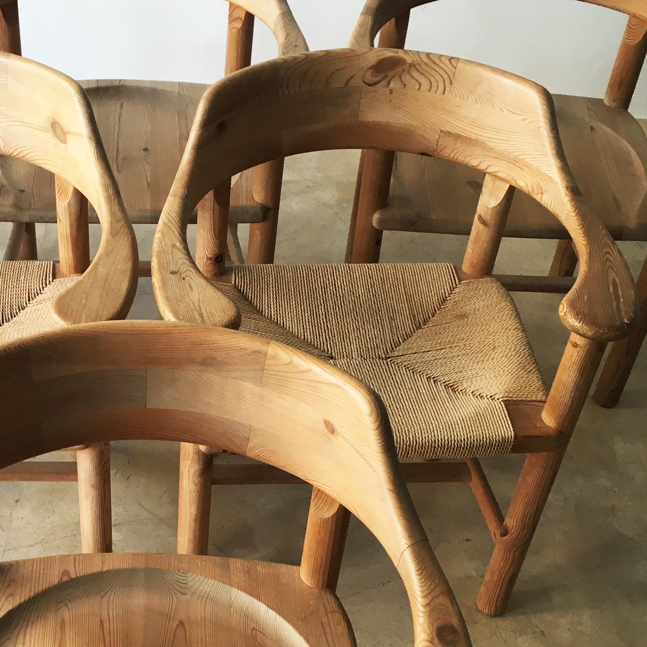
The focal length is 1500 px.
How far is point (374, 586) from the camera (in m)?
2.208
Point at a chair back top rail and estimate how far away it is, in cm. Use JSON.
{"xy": [147, 404], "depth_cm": 153.1}
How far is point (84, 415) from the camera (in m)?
1.535
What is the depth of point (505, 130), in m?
1.916
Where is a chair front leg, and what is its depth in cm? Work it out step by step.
Position in the image: (539, 473)
Endpoints: (487, 613), (588, 339)
Span in pixels = √((588 − 487)² + (613 − 339)²) = 292 px
True span ≈ 38.4 cm
Depth = focal length × true span ÷ span in pixels = 1500 × 38.4 ÷ 292 = 197.3 cm
